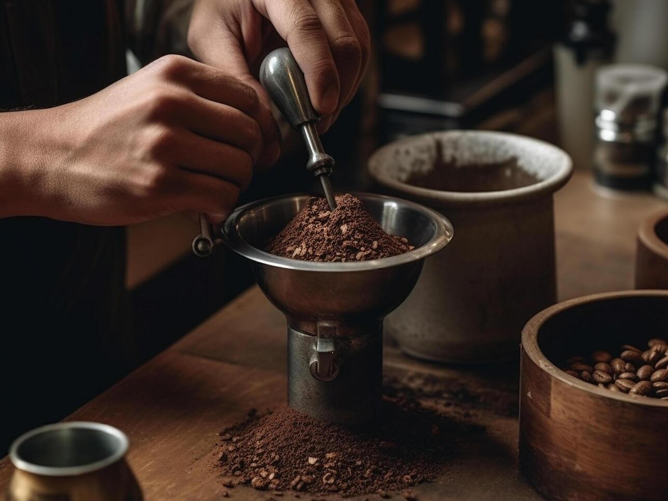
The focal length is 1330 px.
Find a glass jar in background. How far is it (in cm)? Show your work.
Position in the image: (627, 125)
Opposite edges: (622, 190), (631, 65)
Size in pixels = sqrt((631 - 622)**2 + (190 - 65)**2) = 125 px
Actual size ~ 9.4 cm
Distance = focal length * actual size / size in pixels = 1330 * 9.4 / 125 = 100.0 cm
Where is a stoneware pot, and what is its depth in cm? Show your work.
Position in the image: (481, 241)
Opposite edges: (469, 362), (483, 131)
Size in pixels = sqrt((483 - 469)**2 + (362 - 131)**2) = 231 px
Actual size ~ 12.4 cm
Distance = focal length * actual size / size in pixels = 1330 * 12.4 / 231 = 71.4 cm
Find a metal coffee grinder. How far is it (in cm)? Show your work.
Position in the image: (331, 288)
Opposite edges: (286, 48), (355, 422)
Size in pixels = sqrt((355 - 286)**2 + (422 - 48)**2) = 380 px
Actual size ~ 18.0 cm
Distance = focal length * actual size / size in pixels = 1330 * 18.0 / 380 = 63.0 cm
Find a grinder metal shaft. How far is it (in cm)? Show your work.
Position in the image: (297, 112)
Opposite edges: (273, 51), (334, 208)
Size in pixels = sqrt((334 - 273)**2 + (208 - 51)**2) = 168 px
Actual size ~ 8.1 cm
Distance = focal length * actual size / size in pixels = 1330 * 8.1 / 168 = 64.1 cm
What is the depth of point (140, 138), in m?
0.585
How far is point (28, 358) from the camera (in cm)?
75.2
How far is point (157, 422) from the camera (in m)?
0.657
